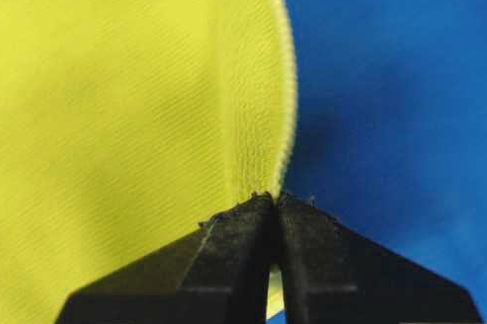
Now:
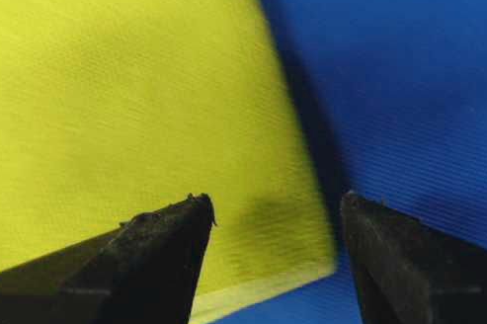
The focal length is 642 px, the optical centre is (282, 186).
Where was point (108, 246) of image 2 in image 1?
on the gripper
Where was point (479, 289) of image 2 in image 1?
on the gripper
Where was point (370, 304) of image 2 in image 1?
on the gripper
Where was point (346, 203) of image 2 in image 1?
on the gripper
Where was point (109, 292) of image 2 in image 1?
on the gripper
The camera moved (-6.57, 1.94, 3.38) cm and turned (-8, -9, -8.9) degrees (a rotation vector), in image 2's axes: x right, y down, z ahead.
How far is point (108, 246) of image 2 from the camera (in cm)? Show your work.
Match in image 1: it moves with the camera, so can't triangulate
Estimated depth ≈ 11.1 cm
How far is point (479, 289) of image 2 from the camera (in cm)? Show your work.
Match in image 1: it moves with the camera, so can't triangulate
Estimated depth ≈ 8.7 cm
